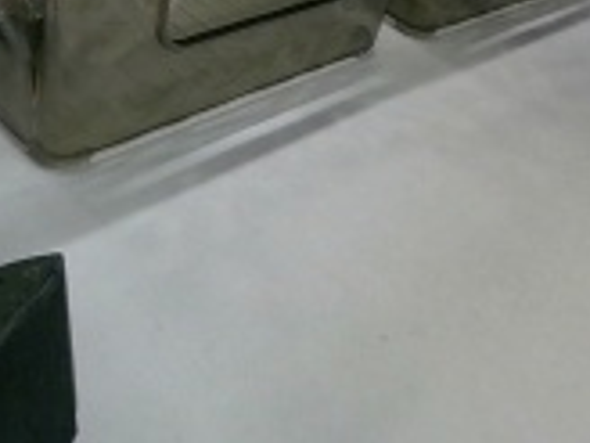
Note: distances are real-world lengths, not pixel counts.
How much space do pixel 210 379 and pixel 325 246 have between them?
59 mm

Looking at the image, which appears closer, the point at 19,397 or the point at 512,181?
the point at 19,397

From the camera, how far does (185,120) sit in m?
0.251

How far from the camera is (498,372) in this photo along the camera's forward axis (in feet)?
0.663

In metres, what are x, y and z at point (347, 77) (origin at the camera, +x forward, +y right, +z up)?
(0.293, 0.019, 0.053)

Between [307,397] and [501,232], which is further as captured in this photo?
[501,232]

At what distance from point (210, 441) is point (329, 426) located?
2.8 cm

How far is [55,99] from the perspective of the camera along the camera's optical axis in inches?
8.12

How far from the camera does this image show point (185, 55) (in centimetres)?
22.8

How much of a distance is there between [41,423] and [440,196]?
0.614 ft

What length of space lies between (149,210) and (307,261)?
46 mm

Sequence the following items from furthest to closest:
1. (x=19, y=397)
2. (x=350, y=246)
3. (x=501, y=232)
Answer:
1. (x=501, y=232)
2. (x=350, y=246)
3. (x=19, y=397)

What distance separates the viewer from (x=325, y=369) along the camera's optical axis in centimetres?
19.1

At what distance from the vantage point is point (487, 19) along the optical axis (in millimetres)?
355

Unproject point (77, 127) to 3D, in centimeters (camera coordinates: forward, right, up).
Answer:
(21.5, -6.0, 2.6)

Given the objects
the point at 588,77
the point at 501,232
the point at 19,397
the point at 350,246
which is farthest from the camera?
the point at 588,77

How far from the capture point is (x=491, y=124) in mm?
292

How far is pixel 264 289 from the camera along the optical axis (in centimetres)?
20.6

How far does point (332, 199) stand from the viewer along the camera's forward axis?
23.9 centimetres

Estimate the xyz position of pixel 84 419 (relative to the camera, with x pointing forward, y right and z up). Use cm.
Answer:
(16.6, -4.5, -4.3)

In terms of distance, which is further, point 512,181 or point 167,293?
point 512,181

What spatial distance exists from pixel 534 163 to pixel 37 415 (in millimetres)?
229

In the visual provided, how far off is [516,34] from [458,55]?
0.044 metres
